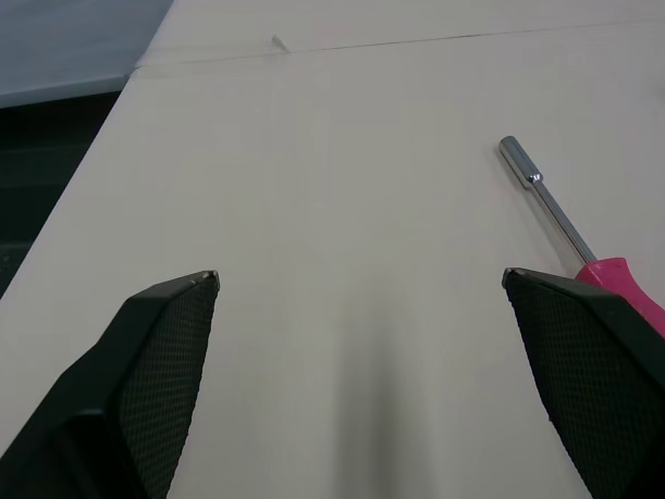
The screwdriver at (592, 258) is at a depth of 6.6 inches.
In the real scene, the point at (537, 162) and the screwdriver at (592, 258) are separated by 2.4 inches, point to point.
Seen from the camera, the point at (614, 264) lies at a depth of 6.2 inches.
